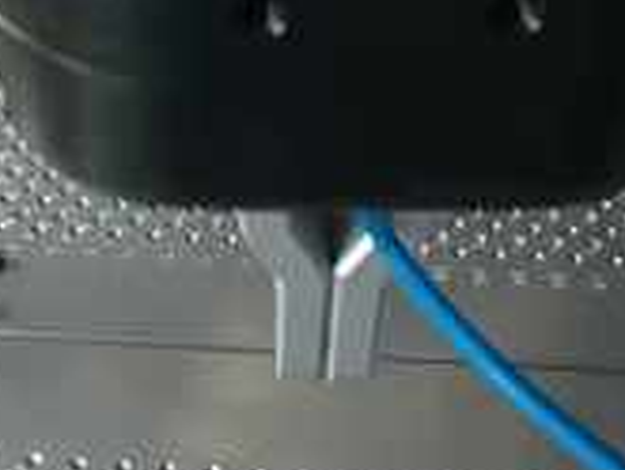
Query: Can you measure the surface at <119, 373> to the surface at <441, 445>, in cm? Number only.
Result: 15.3
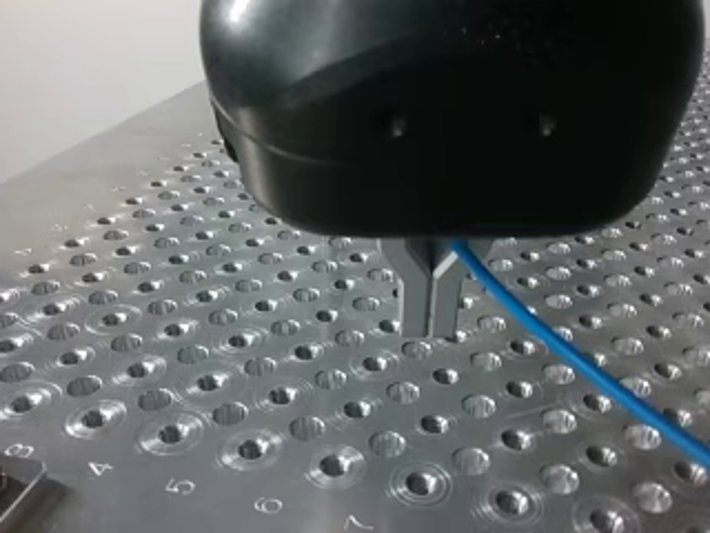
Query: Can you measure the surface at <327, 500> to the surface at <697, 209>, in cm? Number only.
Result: 22.3
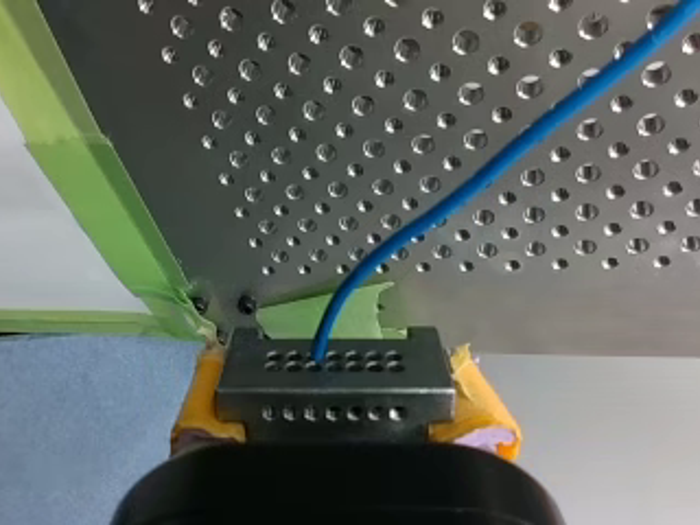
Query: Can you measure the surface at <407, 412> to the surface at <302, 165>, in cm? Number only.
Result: 19.3
